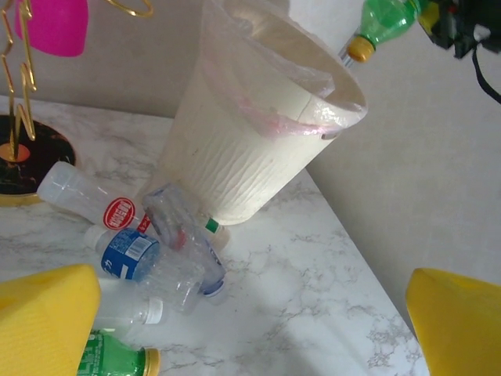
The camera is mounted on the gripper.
Turn the image upside down: which of the green label located at (x=91, y=363) or the green bottle located at (x=387, y=19) would now appear lower?
the green bottle
Once the photo is flipped left to right, which side of the frame holds the green label located at (x=91, y=363), right or left?
right
For a person standing where the camera is and facing the same way, which hand, right or left, is nearer to the green bottle located at (x=387, y=19)?
right
Suppose I flip the picture like a mirror. Where does the green label located at (x=91, y=363) land relative to the green bottle located at (x=387, y=19): left or right?
right
